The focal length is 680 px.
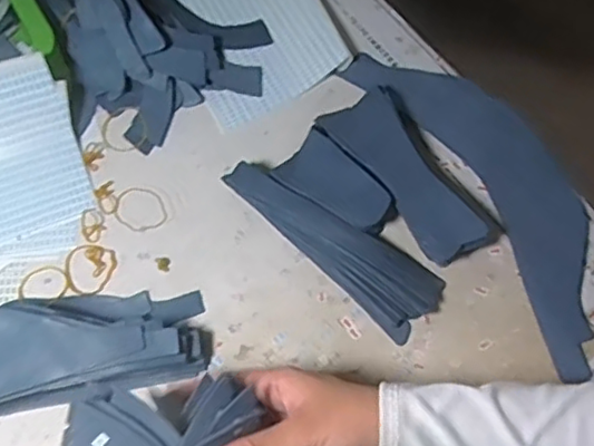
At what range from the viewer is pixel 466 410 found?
1.258ft

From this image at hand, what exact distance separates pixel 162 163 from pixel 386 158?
0.188 meters

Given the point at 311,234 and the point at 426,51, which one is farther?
the point at 426,51

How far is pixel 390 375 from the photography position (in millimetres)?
496

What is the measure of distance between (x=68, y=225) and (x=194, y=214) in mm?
101

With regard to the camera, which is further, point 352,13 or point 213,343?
point 352,13

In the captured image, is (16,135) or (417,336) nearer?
(417,336)

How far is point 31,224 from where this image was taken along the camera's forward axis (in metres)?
0.553

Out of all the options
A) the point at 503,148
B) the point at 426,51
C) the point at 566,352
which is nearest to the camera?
the point at 566,352

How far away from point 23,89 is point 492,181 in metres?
0.385

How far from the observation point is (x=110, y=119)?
59.4 centimetres

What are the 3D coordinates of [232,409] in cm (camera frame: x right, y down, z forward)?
(-3.7, 10.6, 39.0)

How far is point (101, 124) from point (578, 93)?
3.918 feet

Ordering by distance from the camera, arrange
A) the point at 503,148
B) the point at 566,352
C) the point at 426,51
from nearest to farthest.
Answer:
the point at 566,352 → the point at 503,148 → the point at 426,51

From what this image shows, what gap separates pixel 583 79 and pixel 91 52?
1.231 meters

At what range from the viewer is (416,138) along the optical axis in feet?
1.868

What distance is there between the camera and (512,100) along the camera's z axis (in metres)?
1.571

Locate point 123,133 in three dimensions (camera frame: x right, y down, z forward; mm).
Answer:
(-148, -76, 586)

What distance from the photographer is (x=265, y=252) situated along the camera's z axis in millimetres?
540

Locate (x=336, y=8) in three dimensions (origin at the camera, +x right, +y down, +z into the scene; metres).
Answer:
(0.036, -0.197, 0.630)

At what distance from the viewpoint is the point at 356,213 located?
52.2 centimetres

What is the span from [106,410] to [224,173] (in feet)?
0.841

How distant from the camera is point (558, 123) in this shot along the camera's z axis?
60.07 inches
